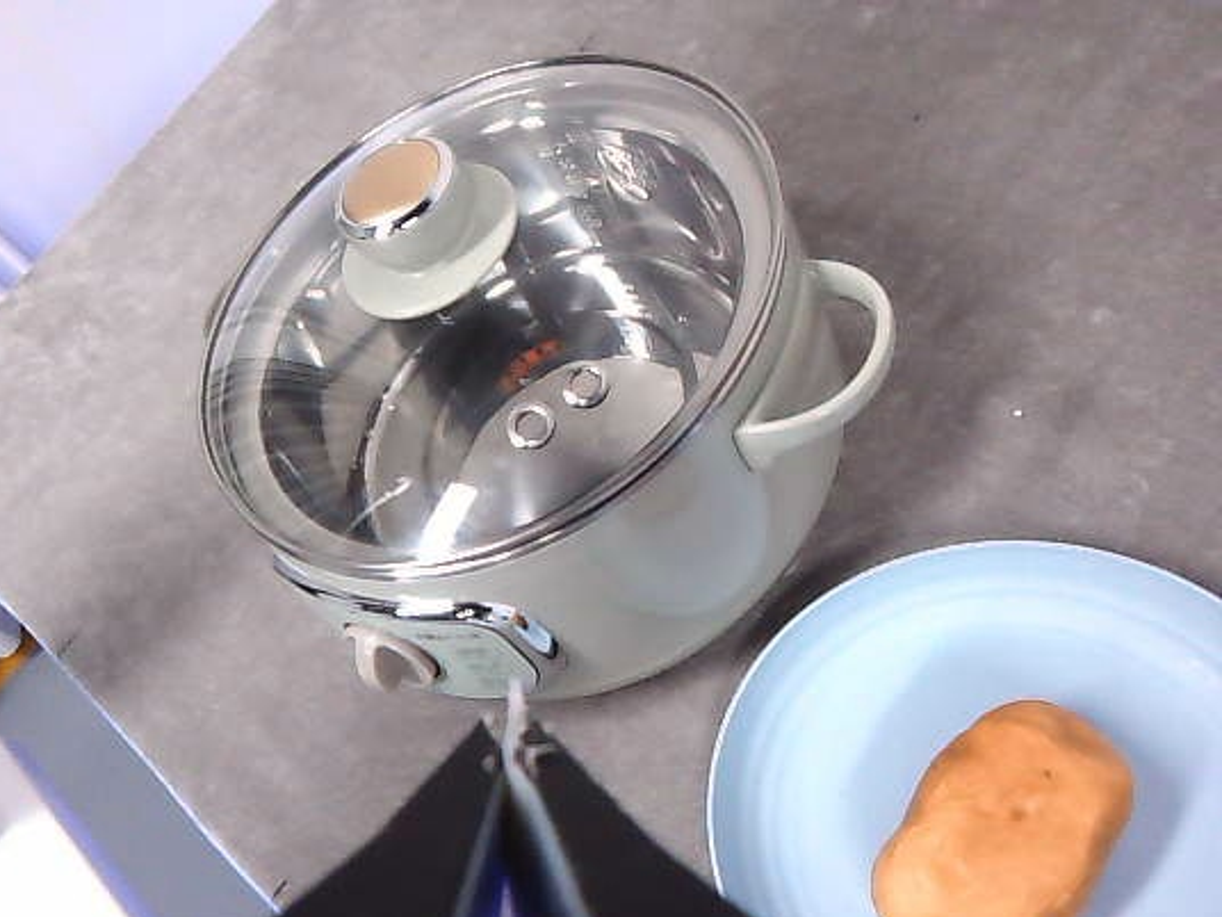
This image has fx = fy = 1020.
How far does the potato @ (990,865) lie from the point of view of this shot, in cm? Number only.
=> 30.6
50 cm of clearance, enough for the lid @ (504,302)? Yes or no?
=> yes
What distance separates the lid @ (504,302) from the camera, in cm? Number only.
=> 48.7
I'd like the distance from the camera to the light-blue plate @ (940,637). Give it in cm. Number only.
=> 38.6
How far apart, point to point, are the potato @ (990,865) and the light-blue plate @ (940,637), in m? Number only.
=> 0.102
